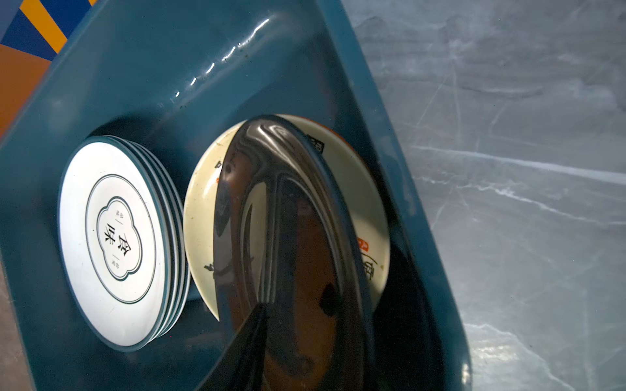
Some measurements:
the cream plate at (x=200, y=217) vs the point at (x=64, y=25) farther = the point at (x=64, y=25)
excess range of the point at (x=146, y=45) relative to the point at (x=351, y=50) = 78mm
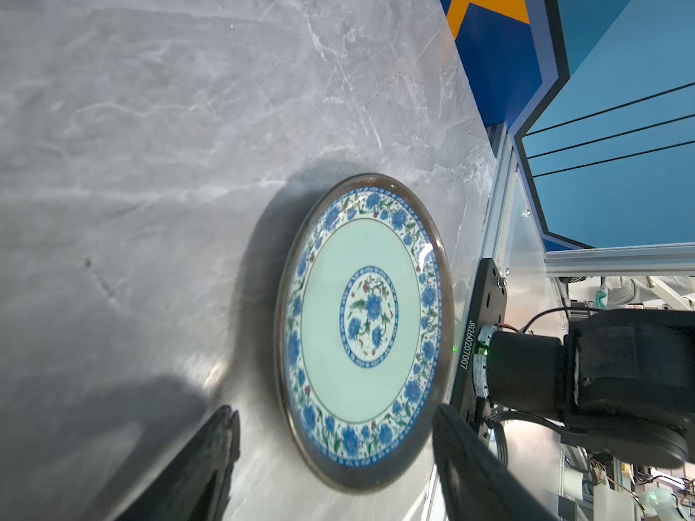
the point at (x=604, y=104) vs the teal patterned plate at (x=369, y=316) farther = the point at (x=604, y=104)
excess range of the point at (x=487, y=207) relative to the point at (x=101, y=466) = 261mm
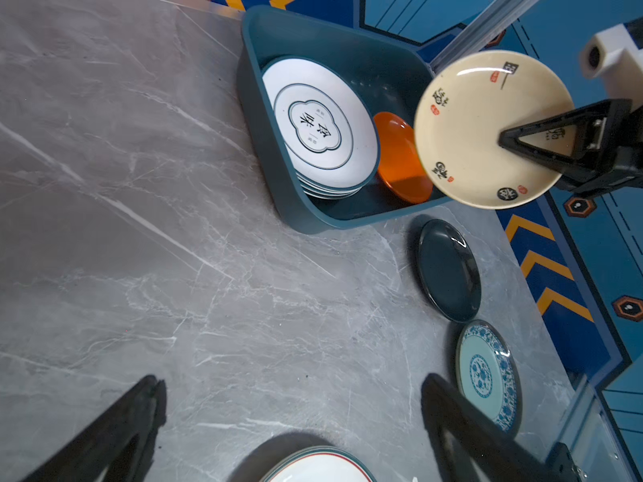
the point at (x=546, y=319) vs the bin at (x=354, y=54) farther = the point at (x=546, y=319)
